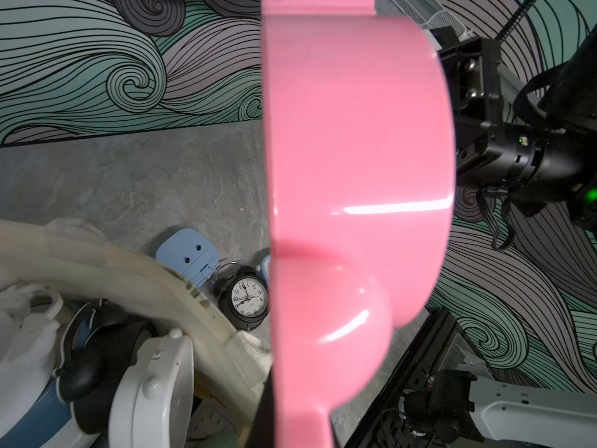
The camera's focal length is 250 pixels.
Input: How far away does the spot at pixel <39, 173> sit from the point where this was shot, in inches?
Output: 16.3 in
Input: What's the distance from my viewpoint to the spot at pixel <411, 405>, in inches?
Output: 18.3 in
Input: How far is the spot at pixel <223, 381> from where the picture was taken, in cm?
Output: 23.3 cm
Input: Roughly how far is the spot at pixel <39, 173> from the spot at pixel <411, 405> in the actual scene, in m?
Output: 0.762 m
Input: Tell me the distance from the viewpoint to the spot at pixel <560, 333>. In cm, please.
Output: 57.1 cm
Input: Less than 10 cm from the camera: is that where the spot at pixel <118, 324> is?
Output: nope
